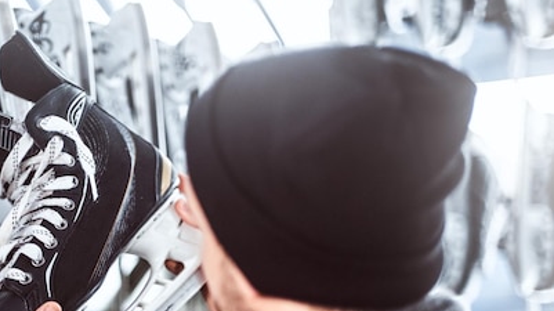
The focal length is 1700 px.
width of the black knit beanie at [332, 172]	19 centimetres.
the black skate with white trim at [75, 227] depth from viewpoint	150 centimetres.
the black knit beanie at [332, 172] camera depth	116 centimetres.
